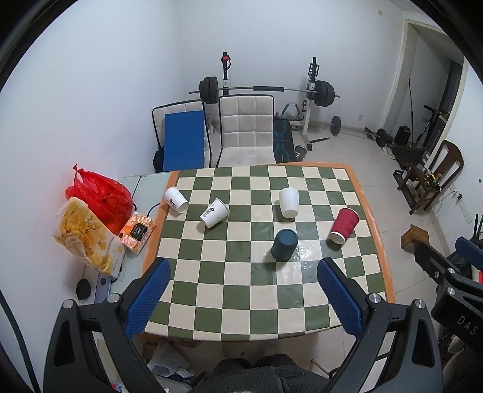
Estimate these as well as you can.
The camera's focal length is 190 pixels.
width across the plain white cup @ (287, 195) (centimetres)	6.8
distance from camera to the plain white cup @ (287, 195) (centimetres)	62.9
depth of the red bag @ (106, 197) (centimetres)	54.9
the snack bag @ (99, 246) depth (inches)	17.0
